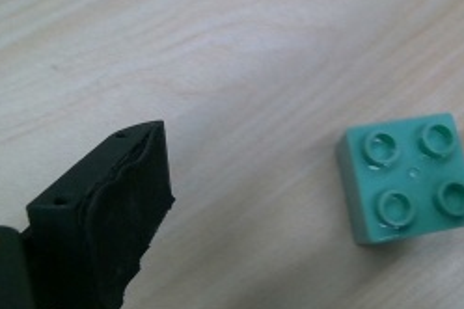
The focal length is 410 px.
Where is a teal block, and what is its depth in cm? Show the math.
Location: (405, 174)
Edges: (395, 122), (418, 233)
Size in the image = sqrt((418 - 395)^2 + (233 - 122)^2) = 113 px
Actual size ≈ 3.1 cm
Depth = focal length * actual size / size in the image = 410 * 3.1 / 113 = 11.2 cm
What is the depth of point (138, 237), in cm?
8.0
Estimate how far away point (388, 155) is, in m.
0.113
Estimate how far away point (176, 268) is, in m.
0.116
